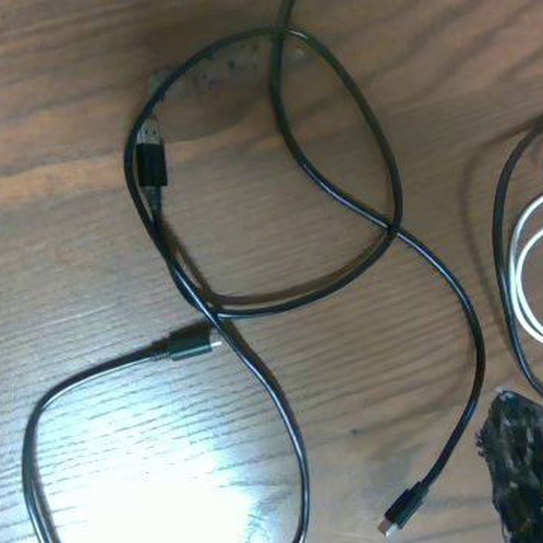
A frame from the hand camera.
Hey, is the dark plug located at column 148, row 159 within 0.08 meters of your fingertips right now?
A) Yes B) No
B
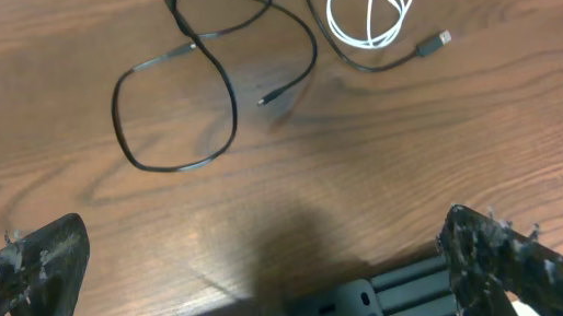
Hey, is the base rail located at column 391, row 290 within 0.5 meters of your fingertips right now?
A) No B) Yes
B
